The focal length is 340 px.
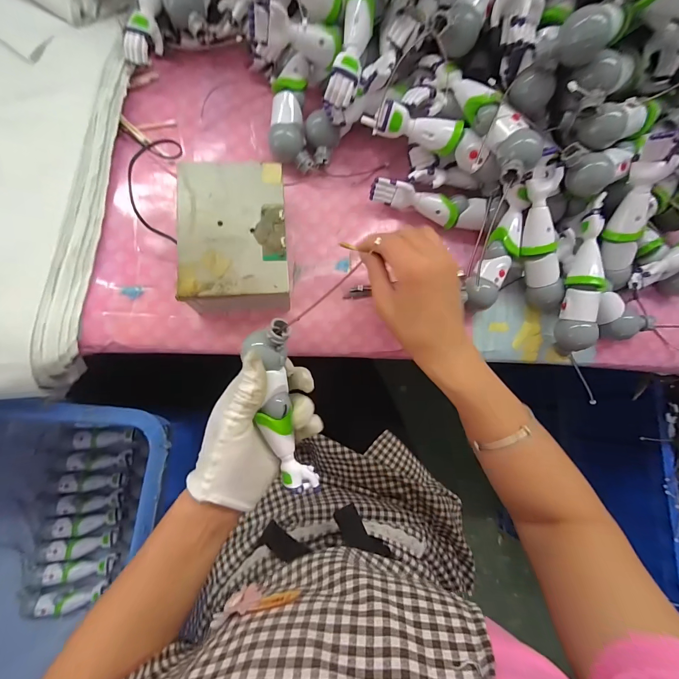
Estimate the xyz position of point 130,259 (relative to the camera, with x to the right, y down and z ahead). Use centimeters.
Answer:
(-20.5, -7.9, 33.5)

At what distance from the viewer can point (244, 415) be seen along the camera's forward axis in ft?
0.827

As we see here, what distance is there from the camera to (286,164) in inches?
14.01

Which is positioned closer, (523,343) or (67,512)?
(523,343)

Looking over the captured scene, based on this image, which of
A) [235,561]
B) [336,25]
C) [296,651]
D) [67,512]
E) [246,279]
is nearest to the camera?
[296,651]

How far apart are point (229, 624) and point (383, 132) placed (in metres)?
0.419

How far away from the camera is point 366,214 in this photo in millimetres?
374

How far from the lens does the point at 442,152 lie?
330 mm

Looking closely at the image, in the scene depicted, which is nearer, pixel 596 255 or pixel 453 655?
pixel 453 655

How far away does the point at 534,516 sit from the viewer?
30.3cm

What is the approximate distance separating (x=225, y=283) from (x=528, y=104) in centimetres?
32.1

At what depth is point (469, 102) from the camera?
0.313 m

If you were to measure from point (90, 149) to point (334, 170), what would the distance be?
0.242 meters

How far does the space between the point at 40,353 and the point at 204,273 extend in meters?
0.175

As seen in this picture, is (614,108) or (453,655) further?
(614,108)

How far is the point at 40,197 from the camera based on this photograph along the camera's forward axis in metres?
0.320

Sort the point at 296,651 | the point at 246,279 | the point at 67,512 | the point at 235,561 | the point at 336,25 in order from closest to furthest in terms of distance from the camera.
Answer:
the point at 296,651
the point at 246,279
the point at 336,25
the point at 235,561
the point at 67,512

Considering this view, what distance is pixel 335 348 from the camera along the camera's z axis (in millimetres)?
350

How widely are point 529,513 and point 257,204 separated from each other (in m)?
0.368

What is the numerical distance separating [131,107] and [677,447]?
3.210 ft

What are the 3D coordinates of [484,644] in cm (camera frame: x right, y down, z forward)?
(8.6, 18.1, 20.2)

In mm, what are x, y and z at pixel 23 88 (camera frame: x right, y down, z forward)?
(-310, -246, 333)

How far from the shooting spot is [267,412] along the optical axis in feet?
0.896
